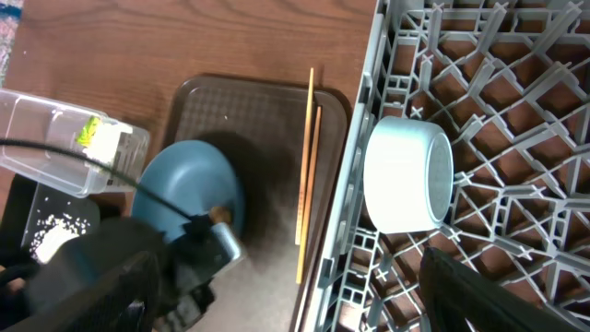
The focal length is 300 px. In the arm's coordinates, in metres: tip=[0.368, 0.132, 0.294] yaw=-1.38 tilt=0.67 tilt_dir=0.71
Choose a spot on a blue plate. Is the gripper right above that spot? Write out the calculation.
Blue plate: at (189, 175)
Where the gripper would land: (380, 225)
Offset right in the image ≈ -0.281 m
Offset up in the image ≈ 0.069 m
Image right, in the arm's axes = (cos(yaw), sin(yaw)) = (cos(-1.38), sin(-1.38)) = (0.190, -0.982)
Image up, in the arm's axes = (-sin(yaw), cos(yaw)) = (0.982, 0.190)
Move = offset right · image right + offset up · image up = -0.281 · (0.190, -0.982) + 0.069 · (0.982, 0.190) = (0.014, 0.289) m
Goal = tip + move = (0.368, 0.132) + (0.014, 0.289) = (0.382, 0.421) m
Distance to move = √(0.014² + 0.289²) = 0.289 m
Lined up (within 0.02 m)? 0.289 ≥ 0.02, so no
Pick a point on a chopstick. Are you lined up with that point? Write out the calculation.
Chopstick: at (318, 114)
Where the gripper would land: (380, 225)
Offset right in the image ≈ -0.076 m
Offset up in the image ≈ 0.147 m
Image right, in the arm's axes = (cos(yaw), sin(yaw)) = (cos(-1.38), sin(-1.38)) = (0.190, -0.982)
Image up, in the arm's axes = (-sin(yaw), cos(yaw)) = (0.982, 0.190)
Move = offset right · image right + offset up · image up = -0.076 · (0.190, -0.982) + 0.147 · (0.982, 0.190) = (0.130, 0.103) m
Goal = tip + move = (0.368, 0.132) + (0.130, 0.103) = (0.498, 0.235) m
Distance to move = √(0.130² + 0.103²) = 0.166 m
Lined up (within 0.02 m)? 0.166 ≥ 0.02, so no
